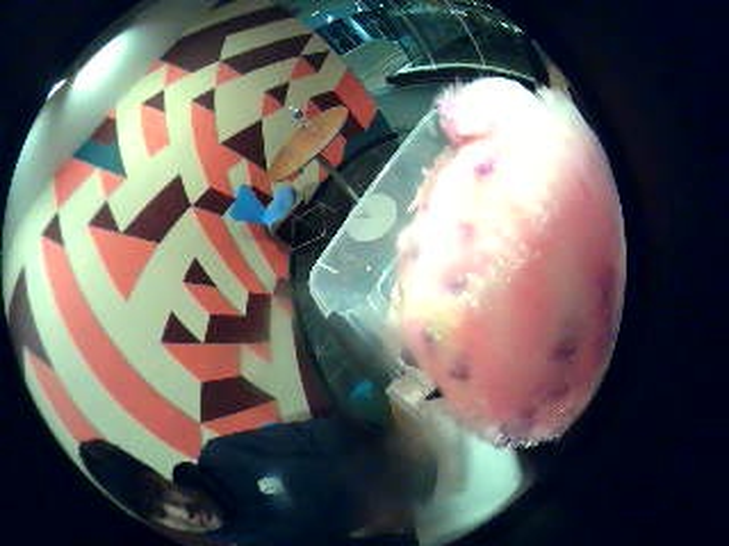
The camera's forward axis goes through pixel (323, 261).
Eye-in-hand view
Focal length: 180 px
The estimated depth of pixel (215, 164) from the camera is 1.610 meters.
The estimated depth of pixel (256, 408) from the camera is 0.925 meters.
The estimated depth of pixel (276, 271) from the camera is 2.049 meters.
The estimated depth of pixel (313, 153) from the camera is 0.894 meters.
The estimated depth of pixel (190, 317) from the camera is 1.017 meters.
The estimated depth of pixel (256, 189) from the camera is 1.994 meters.
